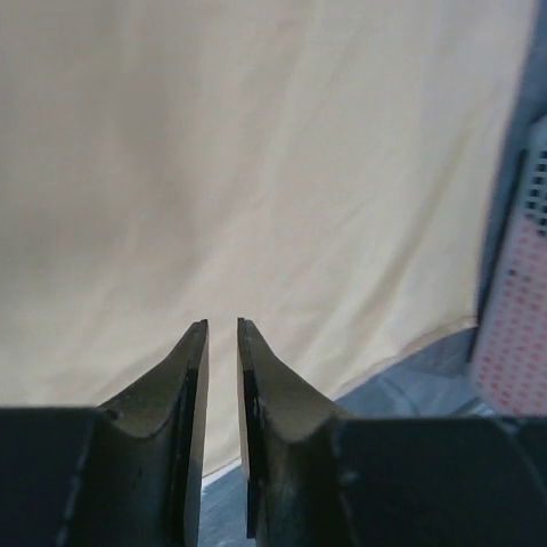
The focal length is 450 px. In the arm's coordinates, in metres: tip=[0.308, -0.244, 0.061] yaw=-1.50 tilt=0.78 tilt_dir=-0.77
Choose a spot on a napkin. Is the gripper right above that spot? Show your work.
Napkin: at (140, 171)
Where the gripper would land: (143, 279)
Offset right in the picture ~ 0.002 m
Offset up in the picture ~ 0.045 m
Picture right, in the arm's axes = (cos(yaw), sin(yaw)) = (cos(-1.50), sin(-1.50)) = (0.071, -0.997)
Picture up, in the arm's axes = (-sin(yaw), cos(yaw)) = (0.997, 0.071)
Move = offset right * picture right + offset up * picture up = 0.002 * (0.071, -0.997) + 0.045 * (0.997, 0.071) = (0.045, 0.001) m
Goal = tip + move = (0.308, -0.244) + (0.045, 0.001) = (0.353, -0.243) m
Length of the move = sqrt(0.045**2 + 0.001**2) = 0.045 m
Lined up (within 0.02 m)? 0.045 >= 0.02, so no
